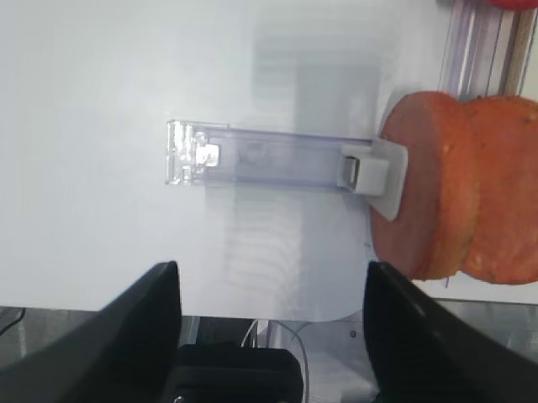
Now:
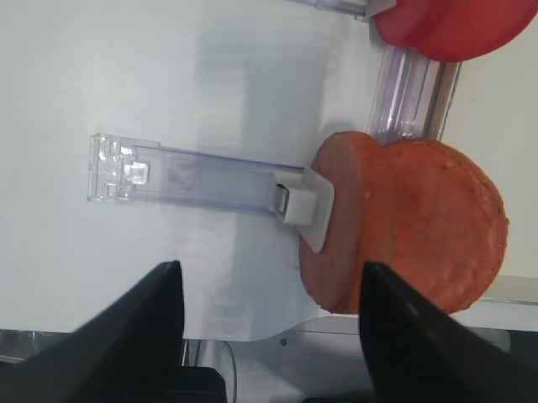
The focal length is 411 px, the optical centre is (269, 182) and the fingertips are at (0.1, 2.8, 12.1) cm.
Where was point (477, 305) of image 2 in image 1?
out of view
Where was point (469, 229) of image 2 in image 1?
out of view
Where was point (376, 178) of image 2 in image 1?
[454, 131]
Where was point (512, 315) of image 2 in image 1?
out of view
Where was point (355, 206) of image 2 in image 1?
[432, 162]
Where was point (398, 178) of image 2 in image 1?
[475, 138]
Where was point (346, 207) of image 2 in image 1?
[423, 167]
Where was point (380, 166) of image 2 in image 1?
[458, 119]
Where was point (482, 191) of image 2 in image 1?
out of view
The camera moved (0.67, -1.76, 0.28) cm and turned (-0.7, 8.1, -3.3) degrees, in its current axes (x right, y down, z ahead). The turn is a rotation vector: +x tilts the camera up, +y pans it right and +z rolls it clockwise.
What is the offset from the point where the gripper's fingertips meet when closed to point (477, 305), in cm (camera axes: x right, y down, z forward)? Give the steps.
Match in image 1: out of view, so can't triangulate
Depth by eye ≈ 29.9 cm
Right of the camera ≈ 14.9 cm
Down from the camera ≈ 8.8 cm
Offset = (right, down, depth) − fingertips = (14.9, 8.8, 29.9) − (0.1, 2.8, 12.1) = (14.8, 6.0, 17.8) cm
If I closed now, would that point be between the fingertips? no
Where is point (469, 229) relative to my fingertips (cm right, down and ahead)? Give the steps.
Match in image 1: out of view, so can't triangulate
Depth by eye ≈ 20.7 cm
Right of the camera = (x − centre x) × depth ÷ focal length = (469 − 269) × 20.7 ÷ 411 = 10.1 cm
Down from the camera = (y − centre y) × depth ÷ focal length = (229 − 182) × 20.7 ÷ 411 = 2.4 cm
Offset = (right, down, depth) − fingertips = (10.1, 2.4, 20.7) − (0.1, 2.8, 12.1) = (10.0, -0.4, 8.6) cm
If I closed now, would that point be between the fingertips? no
